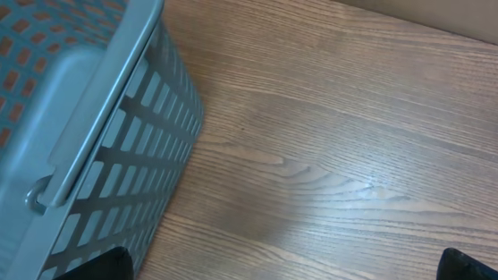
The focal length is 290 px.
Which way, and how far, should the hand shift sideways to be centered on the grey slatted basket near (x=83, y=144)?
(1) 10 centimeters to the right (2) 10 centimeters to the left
2
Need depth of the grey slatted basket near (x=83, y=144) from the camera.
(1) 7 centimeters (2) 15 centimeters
2
